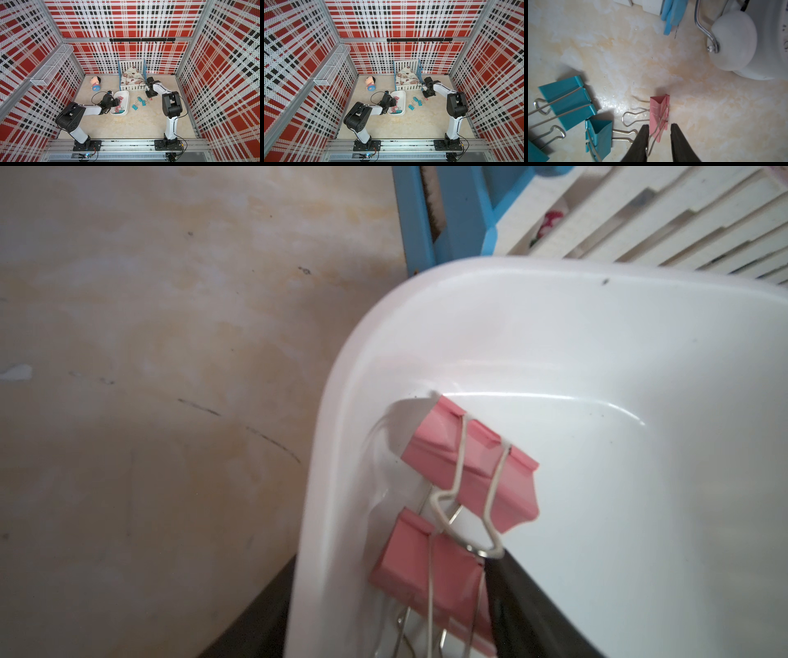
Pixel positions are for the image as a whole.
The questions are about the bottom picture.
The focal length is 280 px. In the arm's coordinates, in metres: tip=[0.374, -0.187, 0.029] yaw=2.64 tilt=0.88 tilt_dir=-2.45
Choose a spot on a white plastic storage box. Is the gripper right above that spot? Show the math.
White plastic storage box: at (597, 336)
Spot straight below the gripper: (377, 557)
Error right in the picture ≈ 0.073 m
Error up in the picture ≈ 0.080 m
Picture right, in the arm's axes = (cos(yaw), sin(yaw)) = (cos(2.64), sin(2.64)) = (-0.877, 0.481)
Picture up, in the arm's axes = (-sin(yaw), cos(yaw)) = (-0.481, -0.877)
Move = error right · picture right + error up · picture up = 0.073 · (-0.877, 0.481) + 0.080 · (-0.481, -0.877) = (-0.103, -0.035) m
New position = tip + move = (0.374, -0.187) + (-0.103, -0.035) = (0.271, -0.222) m
Distance to move = √((-0.103)² + (-0.035)²) = 0.109 m
Lined up (within 0.02 m)? 0.109 ≥ 0.02, so no
